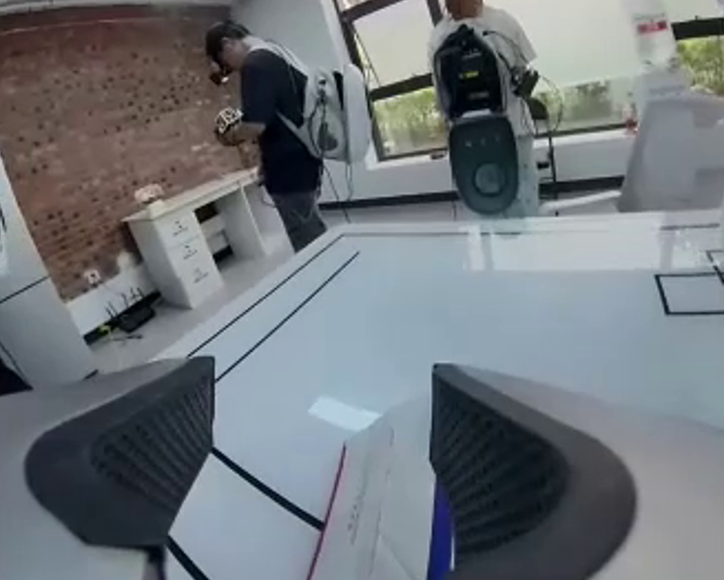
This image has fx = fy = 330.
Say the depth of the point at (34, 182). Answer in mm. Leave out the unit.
1616

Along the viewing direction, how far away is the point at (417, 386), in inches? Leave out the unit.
11.8

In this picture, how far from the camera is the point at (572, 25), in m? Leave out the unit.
1.869

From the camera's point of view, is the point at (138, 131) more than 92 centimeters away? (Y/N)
Y

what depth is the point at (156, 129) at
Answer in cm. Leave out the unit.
230.3

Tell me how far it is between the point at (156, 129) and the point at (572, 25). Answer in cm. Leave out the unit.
354.5

